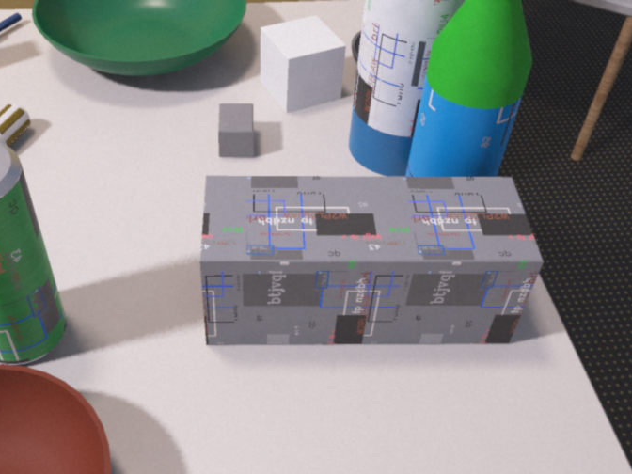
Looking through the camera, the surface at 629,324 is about 65 inches away.
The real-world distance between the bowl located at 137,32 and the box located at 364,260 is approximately 16 inches.
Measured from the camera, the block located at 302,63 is 23 inches away.
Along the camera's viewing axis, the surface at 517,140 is 83 inches out.
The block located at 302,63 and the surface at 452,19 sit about 7 inches from each other.
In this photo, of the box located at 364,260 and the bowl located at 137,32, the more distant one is the bowl.
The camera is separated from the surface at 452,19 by 17 inches.
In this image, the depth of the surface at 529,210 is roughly 75 inches.
